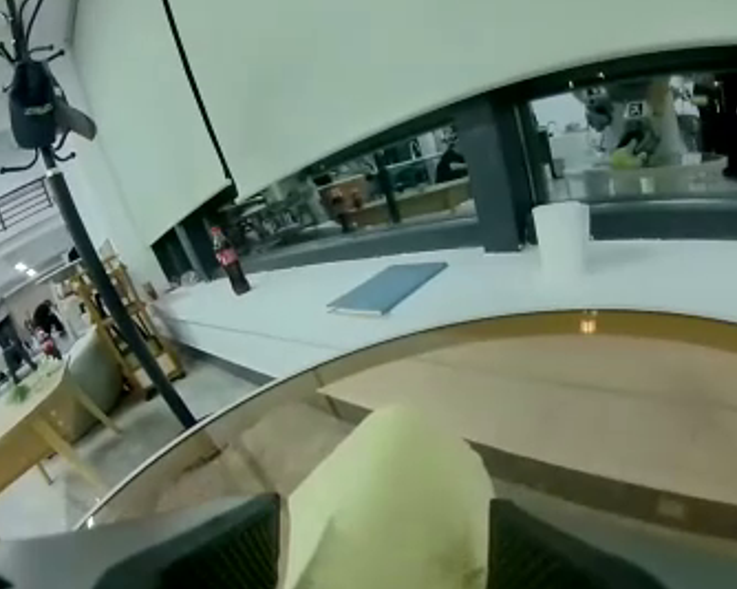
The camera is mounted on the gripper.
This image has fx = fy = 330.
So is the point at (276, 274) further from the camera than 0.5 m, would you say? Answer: yes
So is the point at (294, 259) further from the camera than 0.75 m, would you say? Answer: yes
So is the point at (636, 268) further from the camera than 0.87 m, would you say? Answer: no
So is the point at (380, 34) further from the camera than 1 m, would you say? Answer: no
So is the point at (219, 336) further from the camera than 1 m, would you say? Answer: yes
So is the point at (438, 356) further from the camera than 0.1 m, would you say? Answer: yes
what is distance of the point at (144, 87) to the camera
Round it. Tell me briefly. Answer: About 1.2 m.
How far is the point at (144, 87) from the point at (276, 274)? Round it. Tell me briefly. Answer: It comes to 1.1 m.
